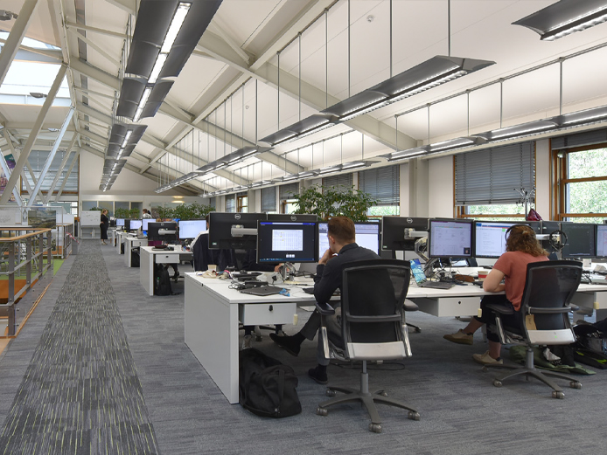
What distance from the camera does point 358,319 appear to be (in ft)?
8.41

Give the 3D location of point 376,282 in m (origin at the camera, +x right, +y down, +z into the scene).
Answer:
(0.43, 0.32, 2.58)

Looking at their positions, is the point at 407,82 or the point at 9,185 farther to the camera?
the point at 9,185

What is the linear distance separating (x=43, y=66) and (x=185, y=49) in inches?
478

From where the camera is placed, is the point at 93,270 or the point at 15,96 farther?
the point at 15,96

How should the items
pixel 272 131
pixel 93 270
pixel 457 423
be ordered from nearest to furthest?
pixel 457 423 → pixel 93 270 → pixel 272 131

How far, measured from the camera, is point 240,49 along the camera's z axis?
8.34m

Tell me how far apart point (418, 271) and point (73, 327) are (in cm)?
383

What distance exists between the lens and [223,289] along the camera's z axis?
10.8ft

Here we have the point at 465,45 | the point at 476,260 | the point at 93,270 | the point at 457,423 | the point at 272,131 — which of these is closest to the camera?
the point at 457,423

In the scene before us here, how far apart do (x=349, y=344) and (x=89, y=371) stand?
2.23 meters

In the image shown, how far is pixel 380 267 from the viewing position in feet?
8.34

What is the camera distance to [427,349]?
4.29 metres

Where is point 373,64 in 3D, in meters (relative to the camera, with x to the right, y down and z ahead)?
(1.21, -2.84, 7.68)

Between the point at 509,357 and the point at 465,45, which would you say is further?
the point at 465,45

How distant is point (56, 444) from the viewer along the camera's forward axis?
7.75 ft

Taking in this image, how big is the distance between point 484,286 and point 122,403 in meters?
2.71

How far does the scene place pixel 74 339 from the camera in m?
4.45

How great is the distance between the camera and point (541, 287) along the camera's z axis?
10.1 ft

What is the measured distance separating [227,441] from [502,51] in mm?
6787

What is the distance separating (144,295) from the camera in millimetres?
7035

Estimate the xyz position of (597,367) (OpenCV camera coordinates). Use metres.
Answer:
(2.52, 1.20, 3.78)

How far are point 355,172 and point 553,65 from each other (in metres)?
7.41
